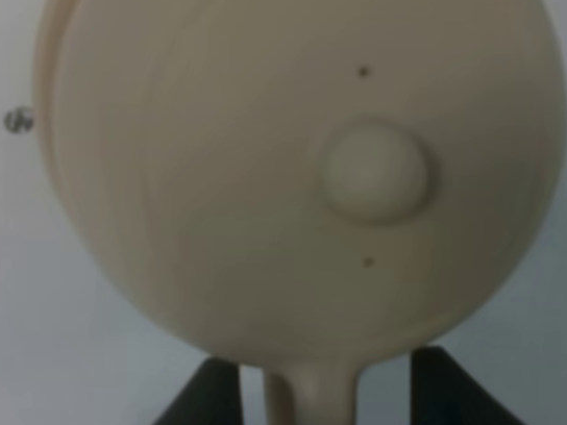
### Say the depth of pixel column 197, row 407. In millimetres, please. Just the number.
95

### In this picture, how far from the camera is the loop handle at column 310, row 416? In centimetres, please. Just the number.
9.7

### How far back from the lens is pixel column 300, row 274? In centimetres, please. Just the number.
8.9

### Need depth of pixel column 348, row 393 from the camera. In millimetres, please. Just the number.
97

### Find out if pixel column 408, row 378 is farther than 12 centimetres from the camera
yep

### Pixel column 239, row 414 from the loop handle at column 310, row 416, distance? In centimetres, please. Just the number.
2.0

